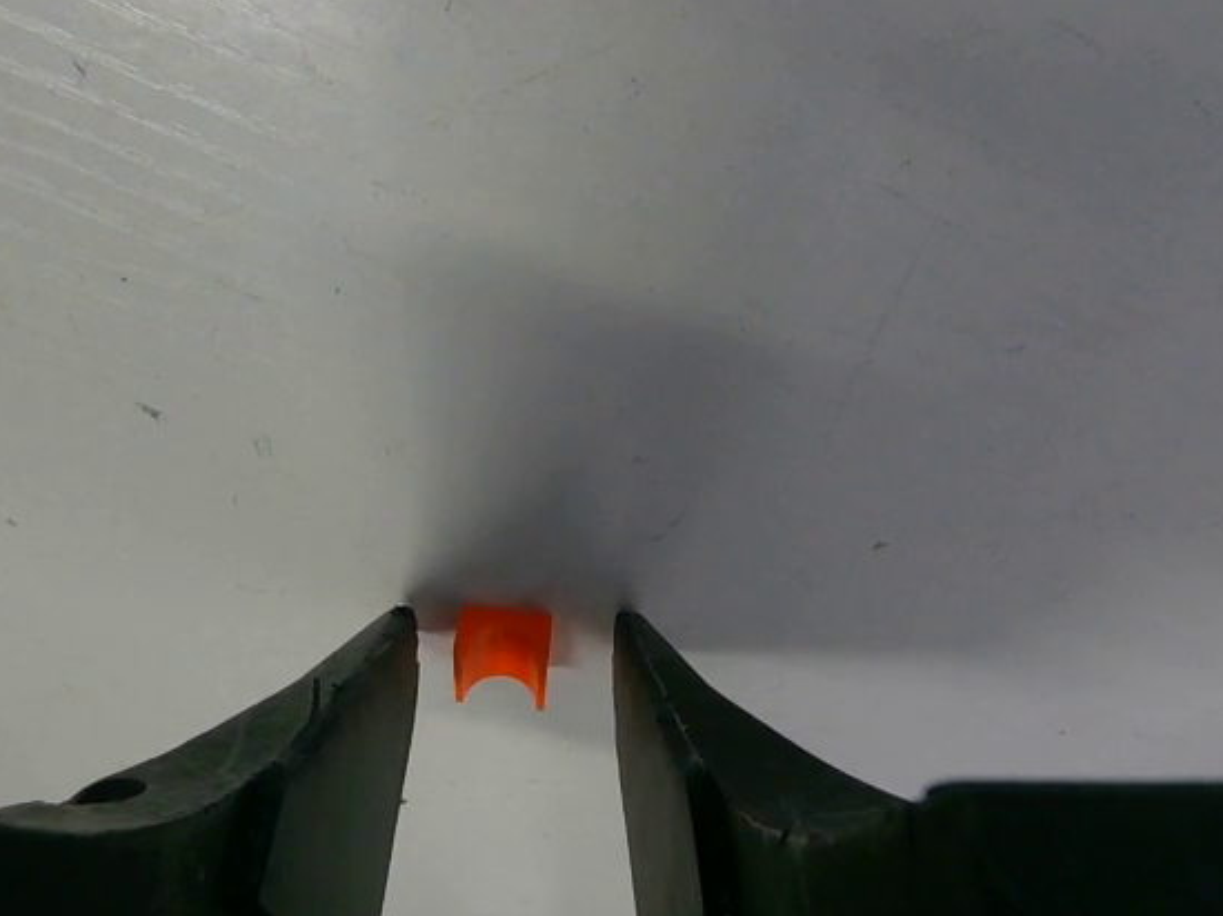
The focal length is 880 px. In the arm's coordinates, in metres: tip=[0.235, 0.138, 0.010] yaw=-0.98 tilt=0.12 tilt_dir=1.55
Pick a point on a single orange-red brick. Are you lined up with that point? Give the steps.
Single orange-red brick: at (499, 656)
Spot straight below the gripper: (511, 630)
Offset right in the image ≈ -0.001 m
Offset up in the image ≈ -0.002 m
Image right, in the arm's axes = (cos(yaw), sin(yaw)) = (cos(-0.98), sin(-0.98)) = (0.557, -0.830)
Image up, in the arm's axes = (-sin(yaw), cos(yaw)) = (0.830, 0.557)
Move = offset right × image right + offset up × image up = -0.001 × (0.557, -0.830) + (-0.002) × (0.830, 0.557) = (-0.002, 0.000) m
New position = tip + move = (0.235, 0.138) + (-0.002, 0.000) = (0.233, 0.138) m
Distance to move = √((-0.002)² + 0.000²) = 0.002 m
Lined up (within 0.02 m)? 0.002 < 0.02, so yes
